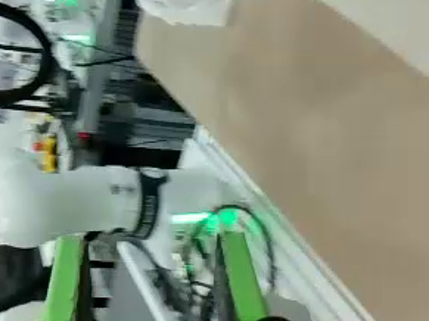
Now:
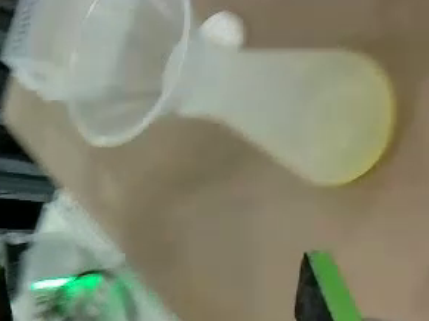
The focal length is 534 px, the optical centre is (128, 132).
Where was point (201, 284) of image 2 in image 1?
[328, 203]
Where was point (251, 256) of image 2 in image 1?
[377, 169]
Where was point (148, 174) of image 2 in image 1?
[275, 93]
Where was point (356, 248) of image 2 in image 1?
out of view
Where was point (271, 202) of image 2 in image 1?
[396, 109]
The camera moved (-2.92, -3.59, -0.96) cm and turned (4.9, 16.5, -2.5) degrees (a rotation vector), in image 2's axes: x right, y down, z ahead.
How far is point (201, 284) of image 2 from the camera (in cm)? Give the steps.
In image 1: (328, 203)
Lens distortion: too large to triangulate
Estimated depth: about 49.6 cm
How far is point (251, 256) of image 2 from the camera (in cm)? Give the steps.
In image 1: (377, 169)
Lens distortion: too large to triangulate
Estimated depth: about 45.3 cm
